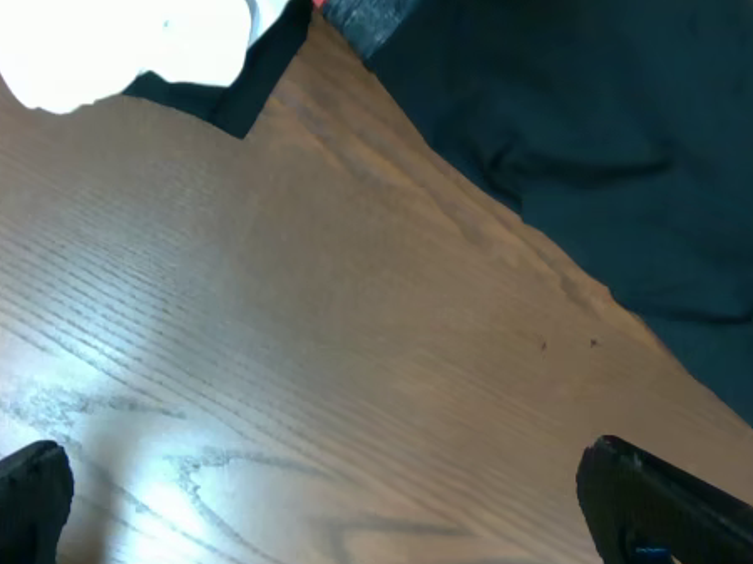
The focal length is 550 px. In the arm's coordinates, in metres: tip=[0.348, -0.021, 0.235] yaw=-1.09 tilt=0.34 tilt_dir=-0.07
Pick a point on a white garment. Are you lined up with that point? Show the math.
White garment: pixel (79, 30)
Spot straight below the gripper: (252, 263)
Offset right in the picture ≈ -0.081 m
Offset up in the picture ≈ 0.117 m
Picture right, in the arm's axes = (cos(yaw), sin(yaw)) = (cos(-1.09), sin(-1.09)) = (0.462, -0.887)
Picture up, in the arm's axes = (-sin(yaw), cos(yaw)) = (0.887, 0.462)
Move = offset right * picture right + offset up * picture up = -0.081 * (0.462, -0.887) + 0.117 * (0.887, 0.462) = (0.066, 0.126) m
New position = tip + move = (0.348, -0.021) + (0.066, 0.126) = (0.414, 0.105) m
Distance to move = sqrt(0.066^2 + 0.126^2) = 0.142 m
Lined up (within 0.02 m)? 0.142 >= 0.02, so no
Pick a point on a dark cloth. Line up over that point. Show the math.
Dark cloth: pixel (599, 89)
Spot straight below the gripper: (252, 263)
Offset right in the picture ≈ 0.219 m
Offset up in the picture ≈ 0.111 m
Picture right, in the arm's axes = (cos(yaw), sin(yaw)) = (cos(-1.09), sin(-1.09)) = (0.462, -0.887)
Picture up, in the arm's axes = (-sin(yaw), cos(yaw)) = (0.887, 0.462)
Move = offset right * picture right + offset up * picture up = 0.219 * (0.462, -0.887) + 0.111 * (0.887, 0.462) = (0.200, -0.143) m
New position = tip + move = (0.348, -0.021) + (0.200, -0.143) = (0.548, -0.164) m
Distance to move = sqrt(0.200^2 + (-0.143)^2) = 0.246 m
Already lined up (within 0.02 m)? 0.246 >= 0.02, so no
